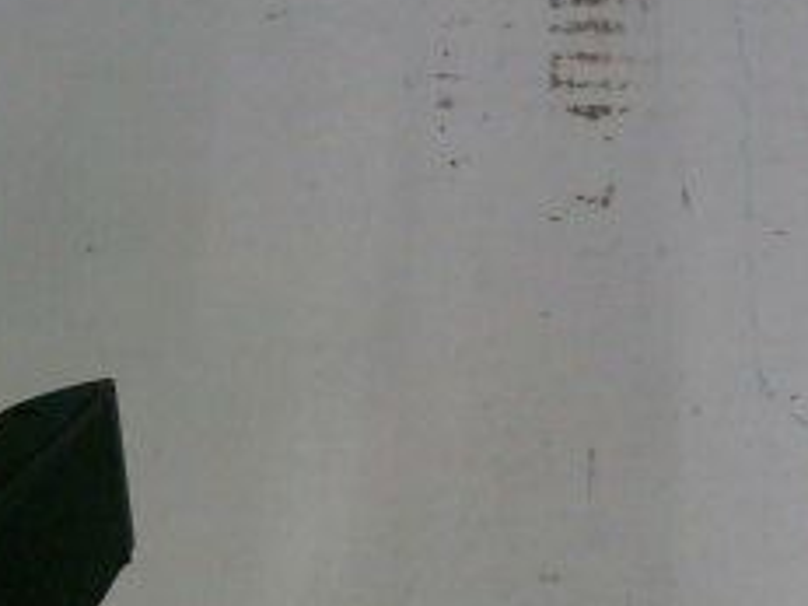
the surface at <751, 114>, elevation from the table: 0.0 in
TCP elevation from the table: 5.8 in
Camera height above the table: 10.2 in
